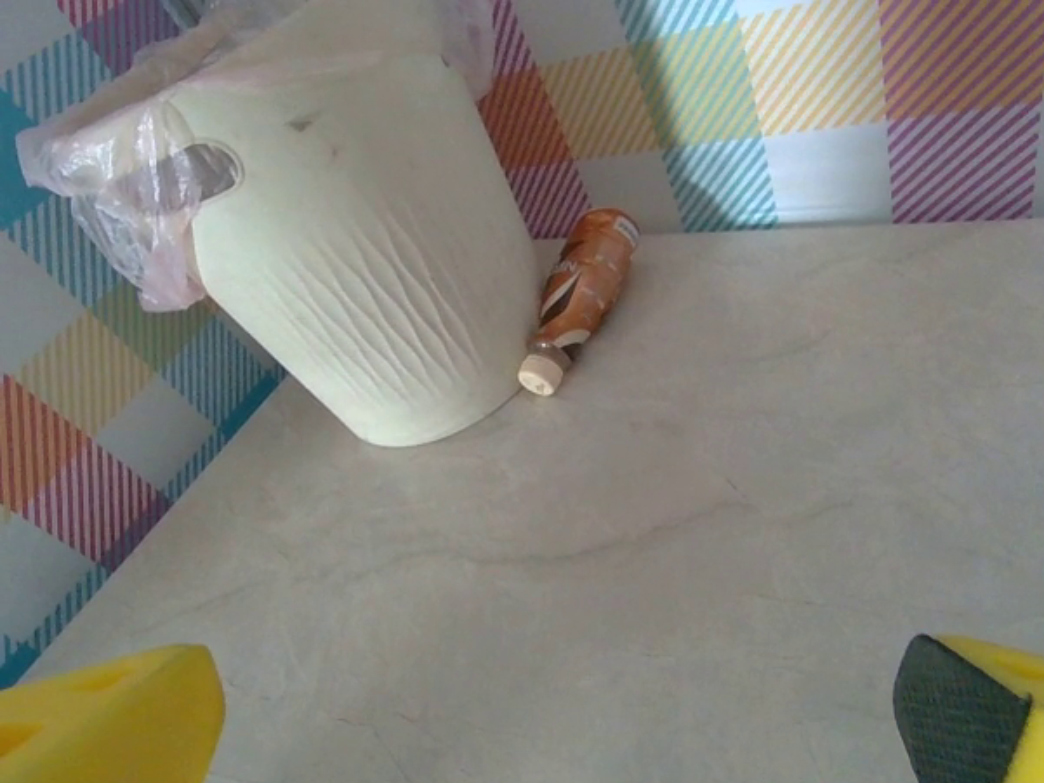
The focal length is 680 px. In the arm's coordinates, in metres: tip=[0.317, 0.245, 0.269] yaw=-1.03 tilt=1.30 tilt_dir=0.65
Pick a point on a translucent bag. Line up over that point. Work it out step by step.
Translucent bag: at (122, 193)
Spot straight below the gripper: below the picture
Offset right in the picture ≈ -0.251 m
Offset up in the picture ≈ 0.321 m
Picture right, in the arm's axes = (cos(yaw), sin(yaw)) = (cos(-1.03), sin(-1.03)) = (0.515, -0.857)
Picture up, in the arm's axes = (-sin(yaw), cos(yaw)) = (0.857, 0.515)
Move = offset right × picture right + offset up × picture up = -0.251 × (0.515, -0.857) + 0.321 × (0.857, 0.515) = (0.146, 0.380) m
Goal = tip + move = (0.317, 0.245) + (0.146, 0.380) = (0.463, 0.625) m
Distance to move = √(0.146² + 0.380²) = 0.407 m
Lined up already (within 0.02 m)? 0.407 ≥ 0.02, so no
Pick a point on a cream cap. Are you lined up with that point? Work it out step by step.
Cream cap: at (542, 368)
Spot straight below the gripper: below the picture
Offset right in the picture ≈ -0.095 m
Offset up in the picture ≈ 0.364 m
Picture right, in the arm's axes = (cos(yaw), sin(yaw)) = (cos(-1.03), sin(-1.03)) = (0.515, -0.857)
Picture up, in the arm's axes = (-sin(yaw), cos(yaw)) = (0.857, 0.515)
Move = offset right × picture right + offset up × picture up = -0.095 × (0.515, -0.857) + 0.364 × (0.857, 0.515) = (0.263, 0.269) m
Goal = tip + move = (0.317, 0.245) + (0.263, 0.269) = (0.580, 0.514) m
Distance to move = √(0.263² + 0.269²) = 0.376 m
Lined up (within 0.02 m)? 0.376 ≥ 0.02, so no
